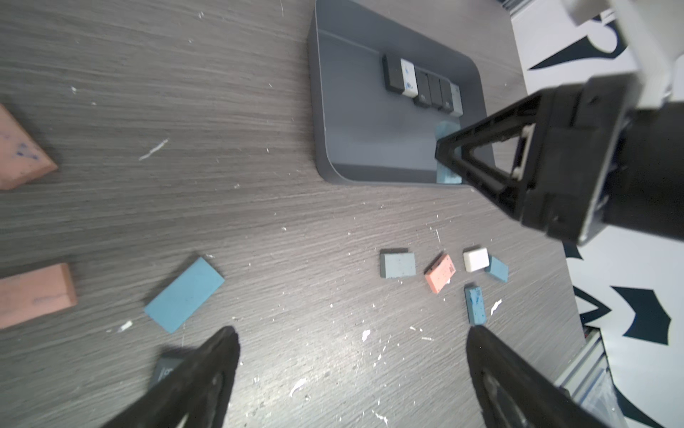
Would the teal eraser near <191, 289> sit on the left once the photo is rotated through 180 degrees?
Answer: no
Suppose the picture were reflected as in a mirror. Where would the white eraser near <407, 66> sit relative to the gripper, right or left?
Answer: left
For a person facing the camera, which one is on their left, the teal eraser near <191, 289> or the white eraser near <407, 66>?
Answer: the white eraser
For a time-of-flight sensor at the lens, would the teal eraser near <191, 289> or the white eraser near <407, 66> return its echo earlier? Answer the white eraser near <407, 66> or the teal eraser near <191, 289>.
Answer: the teal eraser
